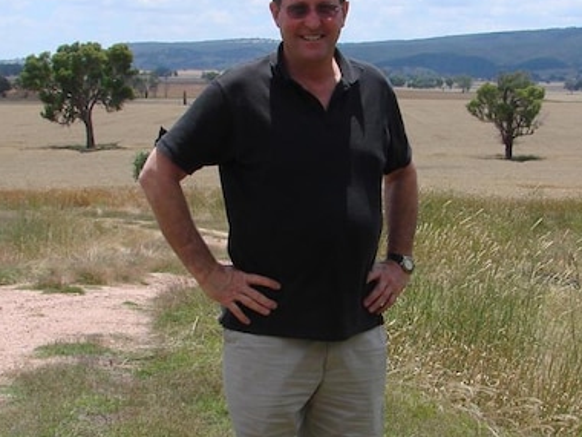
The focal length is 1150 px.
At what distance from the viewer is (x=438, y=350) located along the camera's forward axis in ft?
23.7

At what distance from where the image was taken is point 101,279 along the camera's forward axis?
37.8 ft

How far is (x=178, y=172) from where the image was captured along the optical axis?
3343mm

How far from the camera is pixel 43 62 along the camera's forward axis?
221ft

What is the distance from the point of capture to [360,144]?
3.31 meters

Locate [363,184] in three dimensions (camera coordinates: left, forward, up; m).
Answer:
(-0.21, 3.31, 0.10)

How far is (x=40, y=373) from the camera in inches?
279

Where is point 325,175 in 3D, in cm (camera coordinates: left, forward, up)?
(-10, 323, 12)

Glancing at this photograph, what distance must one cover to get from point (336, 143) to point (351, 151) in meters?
0.05

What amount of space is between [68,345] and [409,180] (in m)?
4.93

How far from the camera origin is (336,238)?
3.24 metres

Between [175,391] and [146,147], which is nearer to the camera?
[175,391]

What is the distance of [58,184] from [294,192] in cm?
3601

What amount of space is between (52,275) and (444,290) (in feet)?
17.0

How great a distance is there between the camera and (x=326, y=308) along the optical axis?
3.27 metres

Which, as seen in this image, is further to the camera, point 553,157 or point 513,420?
point 553,157

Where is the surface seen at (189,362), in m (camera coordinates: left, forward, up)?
(0.65, 7.38, -0.92)

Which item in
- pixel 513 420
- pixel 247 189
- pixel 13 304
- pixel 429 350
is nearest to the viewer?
pixel 247 189

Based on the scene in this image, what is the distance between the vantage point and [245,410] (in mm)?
3342

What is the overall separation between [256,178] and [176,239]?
13.8 inches

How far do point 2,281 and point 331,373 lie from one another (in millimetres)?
8652

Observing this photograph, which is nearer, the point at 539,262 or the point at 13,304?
the point at 539,262

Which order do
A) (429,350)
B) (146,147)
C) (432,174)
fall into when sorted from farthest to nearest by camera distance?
(146,147), (432,174), (429,350)
